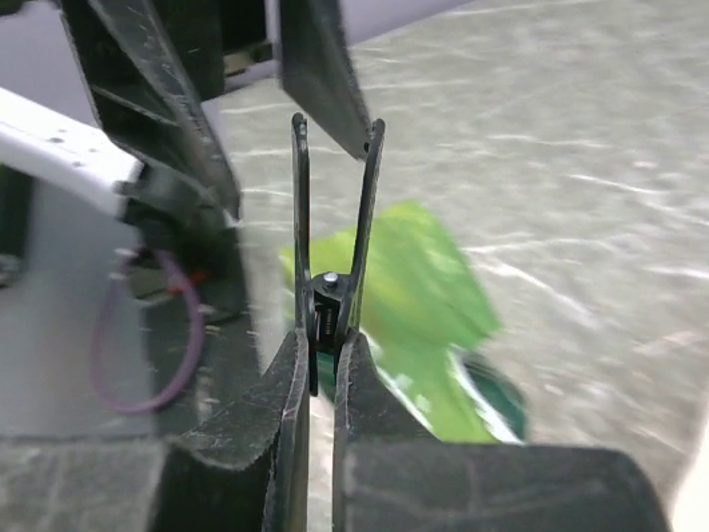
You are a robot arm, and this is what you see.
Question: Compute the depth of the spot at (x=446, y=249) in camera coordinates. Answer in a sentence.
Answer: The camera is 37.2 centimetres from the spot at (x=446, y=249).

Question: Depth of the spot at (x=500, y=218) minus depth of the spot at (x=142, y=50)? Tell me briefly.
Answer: Approximately 37.1 centimetres.

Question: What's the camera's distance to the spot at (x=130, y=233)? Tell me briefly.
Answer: Roughly 64.6 centimetres from the viewpoint.

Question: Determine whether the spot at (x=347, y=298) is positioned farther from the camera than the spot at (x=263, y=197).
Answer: no

